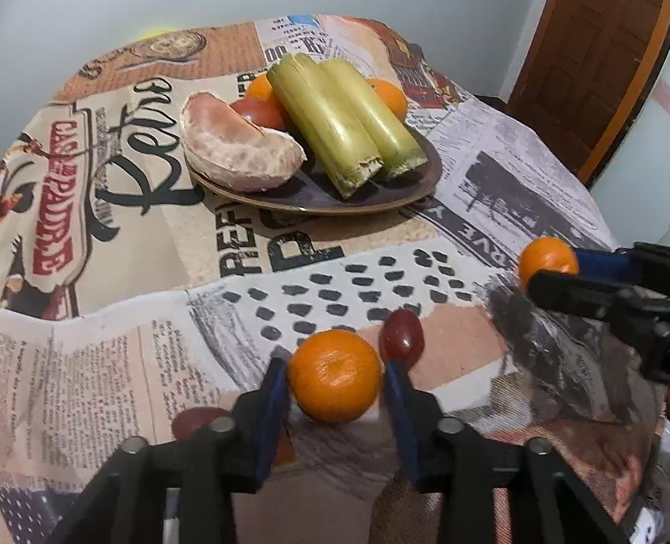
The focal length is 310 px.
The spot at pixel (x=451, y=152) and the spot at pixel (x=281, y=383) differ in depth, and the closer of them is the spot at pixel (x=281, y=383).
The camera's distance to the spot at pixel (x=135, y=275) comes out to 151 millimeters.
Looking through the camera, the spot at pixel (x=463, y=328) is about 151 millimeters away.
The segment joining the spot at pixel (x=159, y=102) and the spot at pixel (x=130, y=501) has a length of 366 millimeters.
